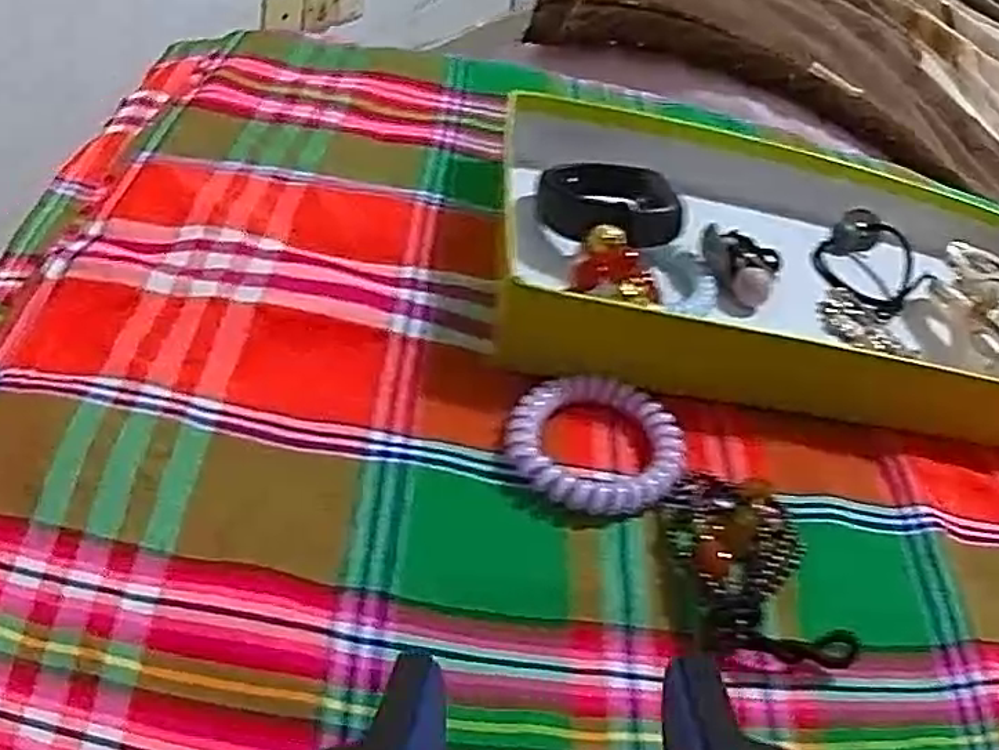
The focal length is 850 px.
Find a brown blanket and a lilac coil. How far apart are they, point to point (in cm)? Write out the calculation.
Brown blanket: pixel (864, 64), depth ≈ 58.3 cm
Lilac coil: pixel (596, 495), depth ≈ 22.8 cm
Gap across the image ≈ 39.7 cm
Depth gap = 58.3 - 22.8 = 35.5 cm
Total distance = √(gap across the image² + depth gap²) = √(39.7² + 35.5²) = 53.3 cm
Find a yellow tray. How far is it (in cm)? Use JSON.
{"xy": [703, 351], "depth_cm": 25.7}
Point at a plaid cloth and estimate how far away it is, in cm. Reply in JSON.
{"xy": [198, 470], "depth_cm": 21.0}
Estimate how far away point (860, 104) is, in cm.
52.2
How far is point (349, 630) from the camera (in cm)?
19.1
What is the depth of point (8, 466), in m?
0.19
